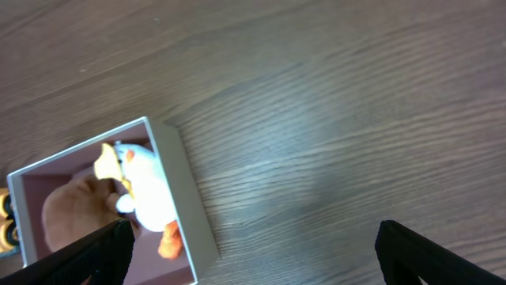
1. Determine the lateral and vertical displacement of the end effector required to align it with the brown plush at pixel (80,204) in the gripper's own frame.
Left: 21.0 cm, down: 12.9 cm.
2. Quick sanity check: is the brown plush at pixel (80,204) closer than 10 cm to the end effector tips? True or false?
False.
